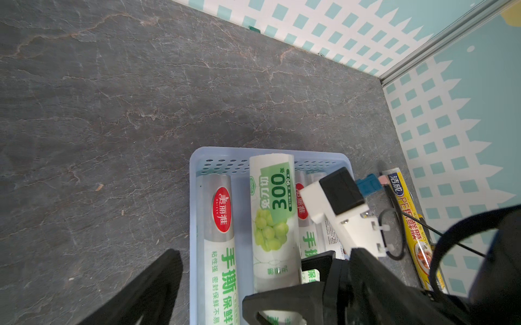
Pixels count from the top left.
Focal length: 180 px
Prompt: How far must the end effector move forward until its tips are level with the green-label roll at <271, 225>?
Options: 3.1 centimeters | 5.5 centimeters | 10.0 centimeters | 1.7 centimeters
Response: 5.5 centimeters

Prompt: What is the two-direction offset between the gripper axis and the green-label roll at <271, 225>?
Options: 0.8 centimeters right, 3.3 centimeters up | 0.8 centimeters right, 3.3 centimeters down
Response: 0.8 centimeters right, 3.3 centimeters down

